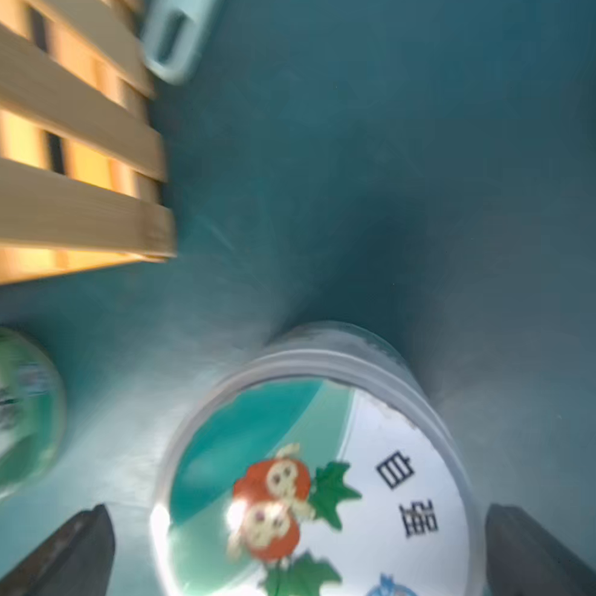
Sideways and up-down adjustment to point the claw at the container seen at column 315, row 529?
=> 0.5 cm to the right, 0.5 cm up
